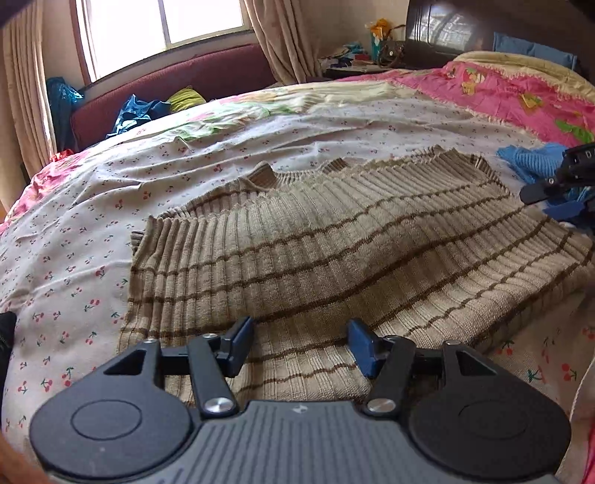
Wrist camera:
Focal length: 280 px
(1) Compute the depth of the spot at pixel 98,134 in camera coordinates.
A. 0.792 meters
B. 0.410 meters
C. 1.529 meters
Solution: C
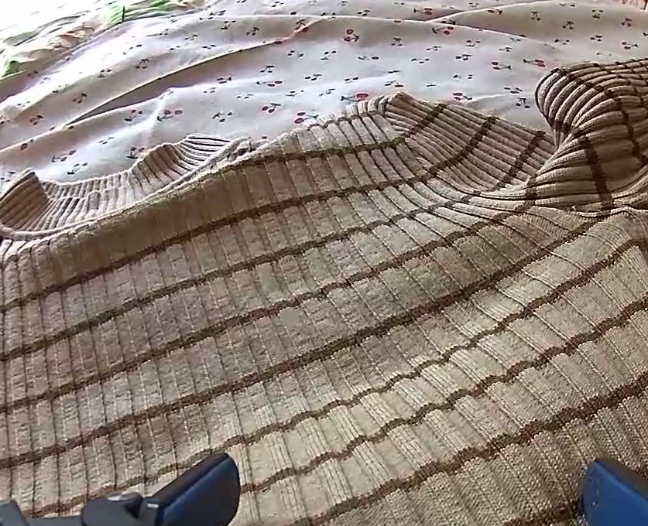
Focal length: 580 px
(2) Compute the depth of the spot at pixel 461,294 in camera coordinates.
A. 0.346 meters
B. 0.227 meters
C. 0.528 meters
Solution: B
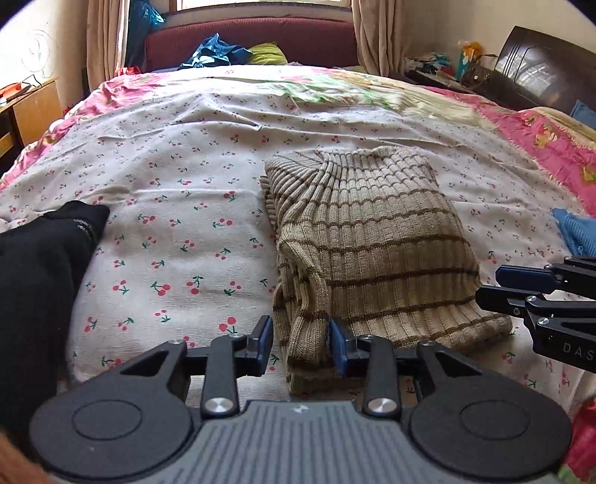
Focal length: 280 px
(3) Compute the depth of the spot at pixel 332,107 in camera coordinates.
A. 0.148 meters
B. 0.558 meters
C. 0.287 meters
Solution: B
